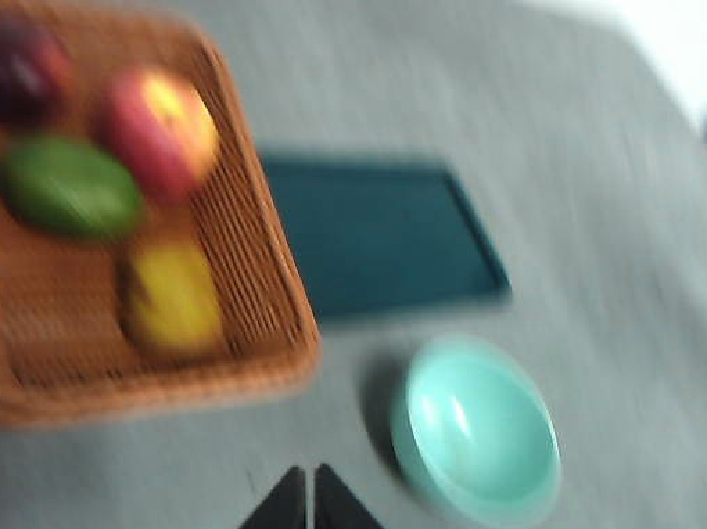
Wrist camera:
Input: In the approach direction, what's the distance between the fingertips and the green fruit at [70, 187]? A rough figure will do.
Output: 0.26 m or so.
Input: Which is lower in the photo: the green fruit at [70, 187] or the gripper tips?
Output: The gripper tips are lower in the photo.
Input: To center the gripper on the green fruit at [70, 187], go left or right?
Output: Going by the photo, left.
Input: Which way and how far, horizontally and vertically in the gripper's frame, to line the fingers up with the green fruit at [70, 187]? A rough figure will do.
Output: Shift 0.14 m left and 0.02 m up.
